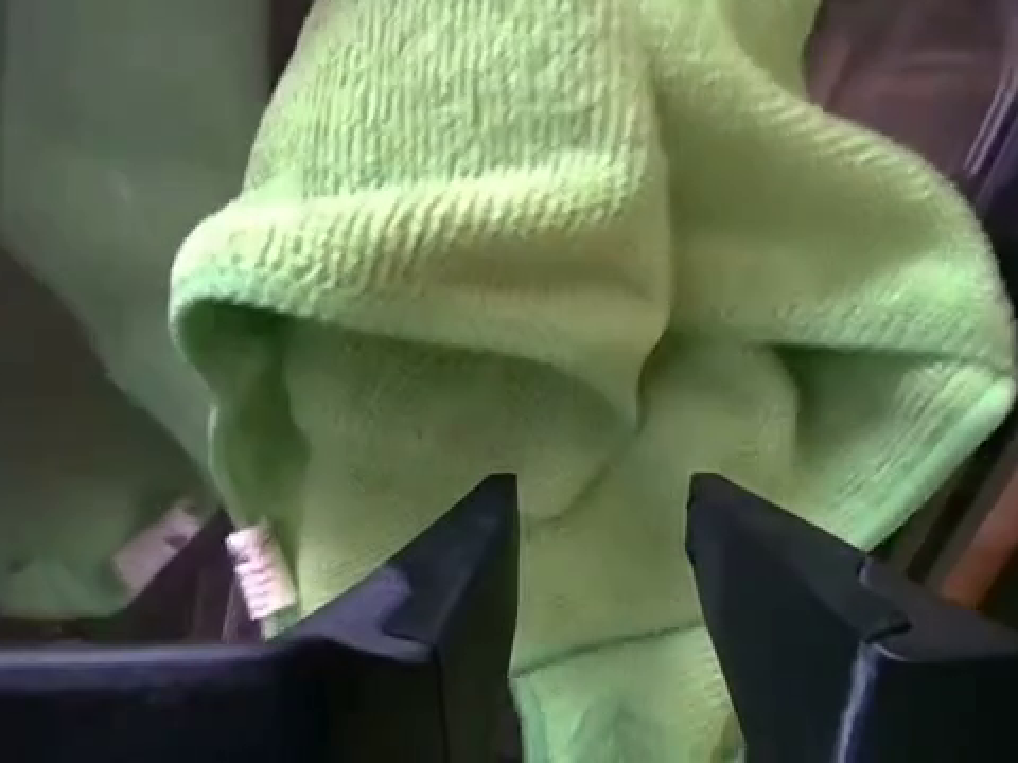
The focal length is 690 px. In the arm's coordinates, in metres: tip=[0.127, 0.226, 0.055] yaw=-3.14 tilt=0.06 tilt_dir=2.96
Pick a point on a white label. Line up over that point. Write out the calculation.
White label: at (145, 554)
Going straight down, the gripper lands at: (575, 366)
Offset right in the picture ≈ -0.112 m
Offset up in the picture ≈ -0.050 m
Picture right, in the arm's axes = (cos(yaw), sin(yaw)) = (cos(-3.14), sin(-3.14)) = (-1.000, -0.002)
Picture up, in the arm's axes = (-sin(yaw), cos(yaw)) = (0.002, -1.000)
Move = offset right × picture right + offset up × picture up = -0.112 × (-1.000, -0.002) + (-0.050) × (0.002, -1.000) = (0.112, 0.050) m
Target = tip + move = (0.127, 0.226) + (0.112, 0.050) = (0.239, 0.276) m
Distance to move = √(0.112² + 0.050²) = 0.123 m
Lined up to begin with (within 0.02 m)? 0.123 ≥ 0.02, so no
